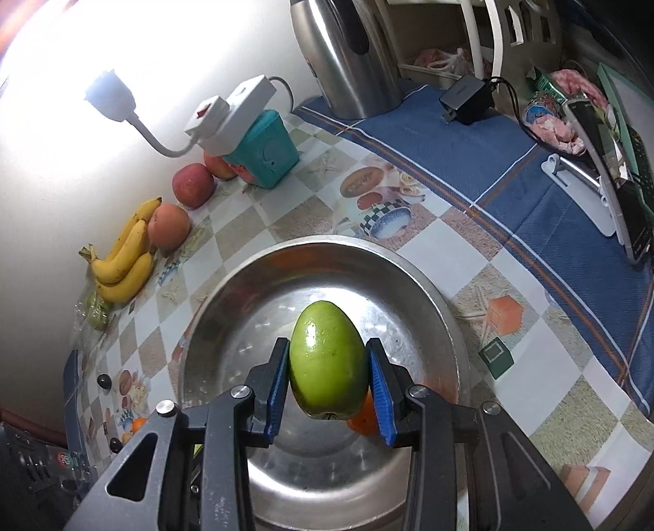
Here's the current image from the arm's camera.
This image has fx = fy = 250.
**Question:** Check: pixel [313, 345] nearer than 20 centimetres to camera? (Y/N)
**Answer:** Y

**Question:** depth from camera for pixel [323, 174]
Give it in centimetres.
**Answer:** 28.4 centimetres

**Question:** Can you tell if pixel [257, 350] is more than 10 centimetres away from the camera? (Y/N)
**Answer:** Y

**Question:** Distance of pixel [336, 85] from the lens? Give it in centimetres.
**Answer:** 28.5 centimetres

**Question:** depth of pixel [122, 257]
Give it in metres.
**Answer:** 0.310 metres

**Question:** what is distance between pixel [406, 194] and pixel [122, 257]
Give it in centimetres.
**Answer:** 42.3 centimetres

